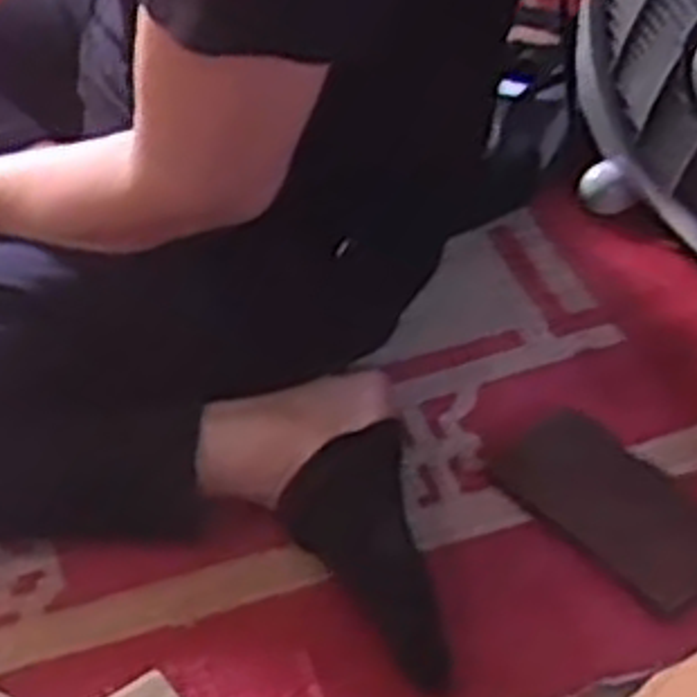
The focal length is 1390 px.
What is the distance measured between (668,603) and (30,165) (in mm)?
477

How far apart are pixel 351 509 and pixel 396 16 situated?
43.0cm

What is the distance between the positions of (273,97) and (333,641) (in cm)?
33.8

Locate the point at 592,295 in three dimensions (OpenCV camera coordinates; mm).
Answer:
(179, -38, 1070)

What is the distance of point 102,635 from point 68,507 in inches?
3.23

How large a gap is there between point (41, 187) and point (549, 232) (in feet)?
1.405

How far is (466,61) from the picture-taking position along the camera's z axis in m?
1.143

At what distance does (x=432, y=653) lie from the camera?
841mm

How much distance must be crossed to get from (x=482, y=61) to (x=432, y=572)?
1.525 ft

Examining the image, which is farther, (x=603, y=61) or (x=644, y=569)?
(x=603, y=61)

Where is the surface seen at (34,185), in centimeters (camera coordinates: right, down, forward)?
(-19.0, -9.9, 83.2)

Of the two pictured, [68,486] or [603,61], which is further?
[603,61]

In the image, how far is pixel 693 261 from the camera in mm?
1070

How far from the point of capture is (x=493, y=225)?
3.657 ft

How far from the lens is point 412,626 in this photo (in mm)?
846

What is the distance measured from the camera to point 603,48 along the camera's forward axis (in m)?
1.039

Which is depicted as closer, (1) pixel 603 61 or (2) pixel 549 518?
(2) pixel 549 518

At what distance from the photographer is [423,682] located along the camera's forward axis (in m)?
0.832

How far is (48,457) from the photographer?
0.839 meters

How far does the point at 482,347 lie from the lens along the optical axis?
1000mm

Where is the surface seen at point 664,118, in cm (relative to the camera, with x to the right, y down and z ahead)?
(21.5, -15.8, 100.2)
